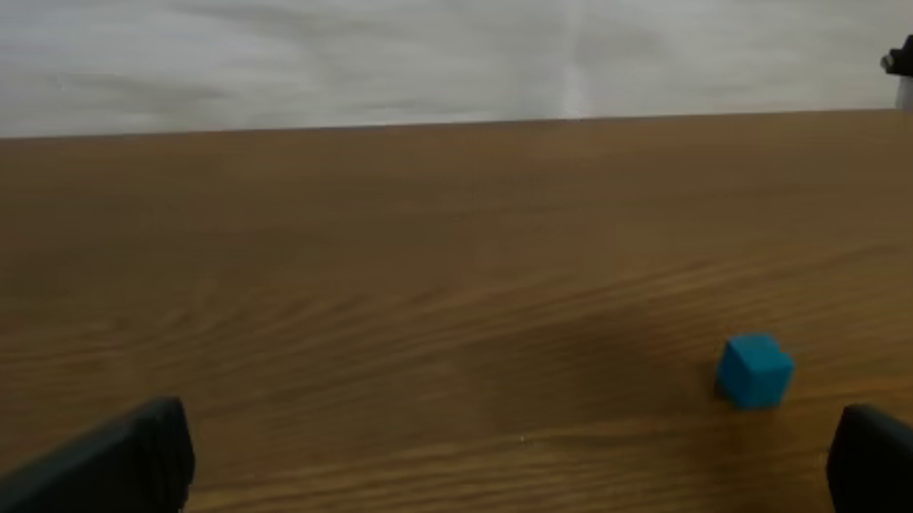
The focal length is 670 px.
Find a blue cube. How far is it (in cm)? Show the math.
Pixel: (756, 370)
Edges: (719, 370), (792, 370)
Size in the image = 792 − 719 = 73 px
Physical size ≈ 3.6 cm
Depth = focal length × physical size / size in the image = 670 × 3.6 / 73 = 33.0 cm
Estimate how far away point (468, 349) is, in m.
0.371
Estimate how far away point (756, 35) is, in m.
0.690
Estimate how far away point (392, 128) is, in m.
0.633
